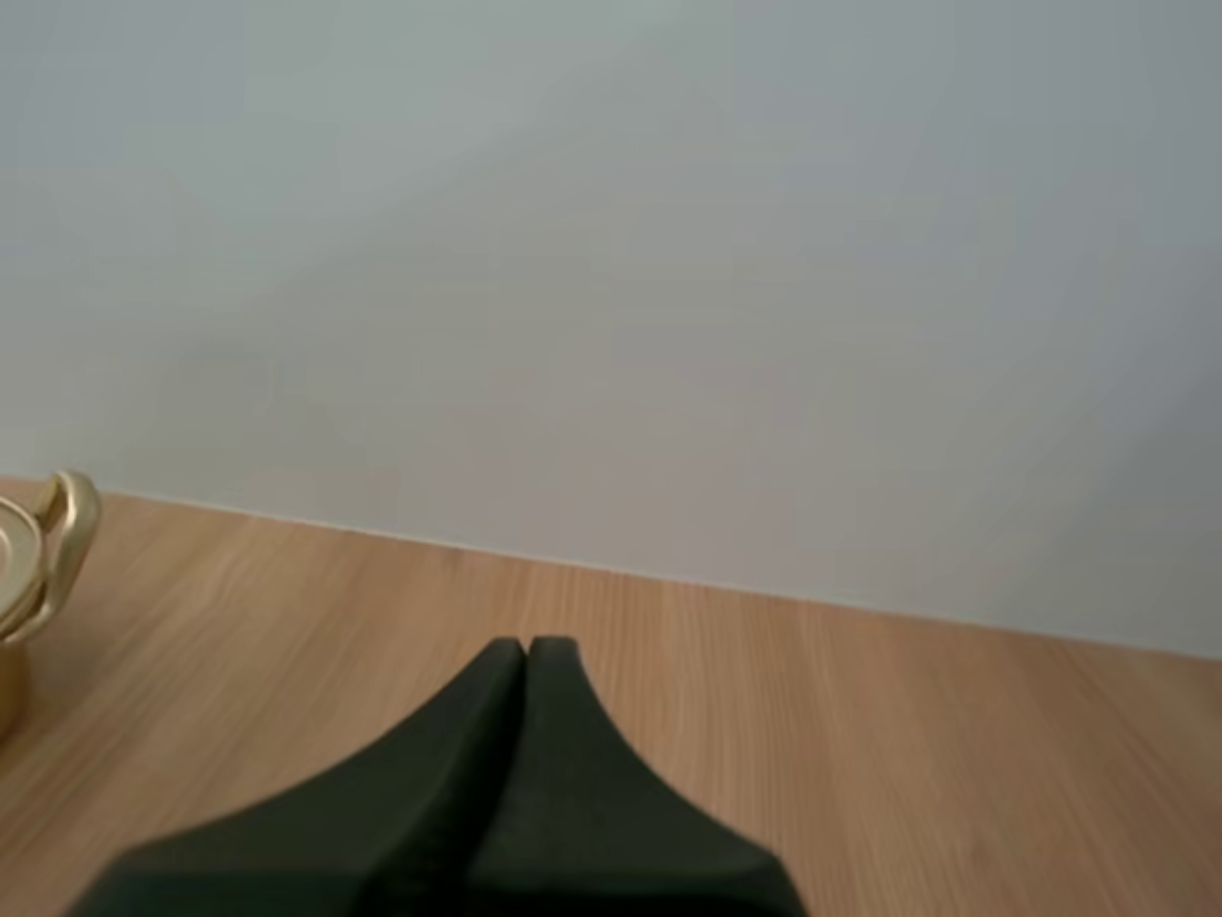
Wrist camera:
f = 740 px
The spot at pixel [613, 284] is 18 cm above the table.
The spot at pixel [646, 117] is 26 cm above the table.
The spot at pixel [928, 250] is 22 cm above the table.
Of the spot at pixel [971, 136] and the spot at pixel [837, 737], the spot at pixel [837, 737] is lower.
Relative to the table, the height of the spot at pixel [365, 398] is 9 cm.
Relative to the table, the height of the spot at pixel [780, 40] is 30 cm.
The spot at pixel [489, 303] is 16 cm above the table.
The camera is 27 cm above the table.
